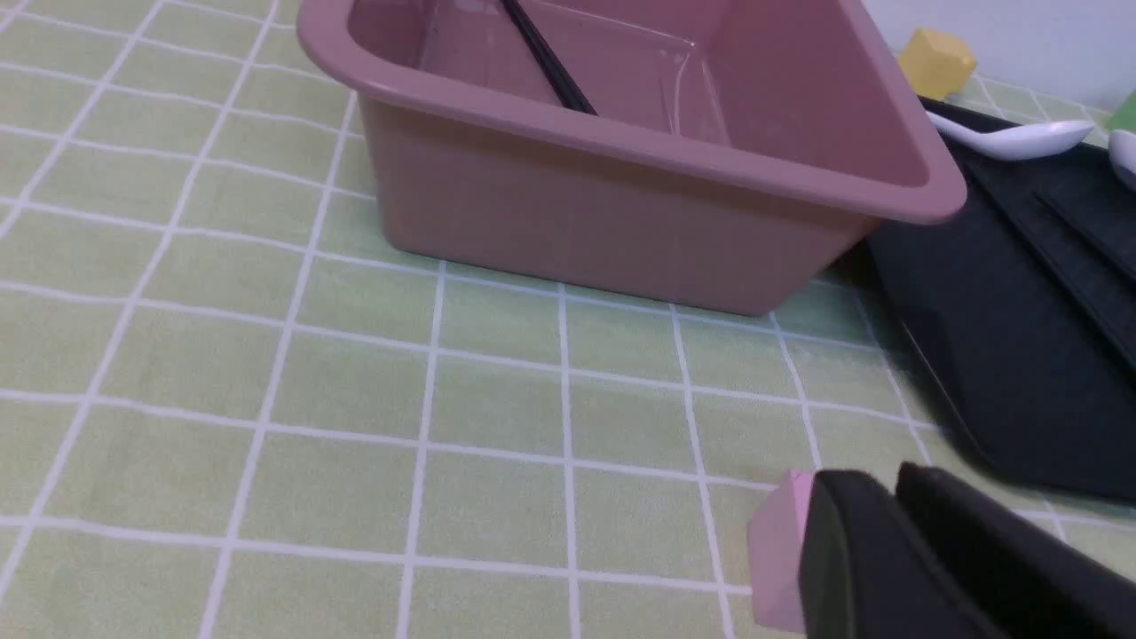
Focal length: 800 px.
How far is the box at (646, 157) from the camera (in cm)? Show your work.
True size ≈ 20.9 cm
Edge pixels: (371, 157), (951, 157)
Apparent size = 951 − 371 = 580 px
Distance from the camera = focal length × true size / apparent size = 800 × 20.9 / 580 = 28.8 cm
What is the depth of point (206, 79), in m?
0.359
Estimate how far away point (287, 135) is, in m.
0.347
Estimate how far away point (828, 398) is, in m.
0.324
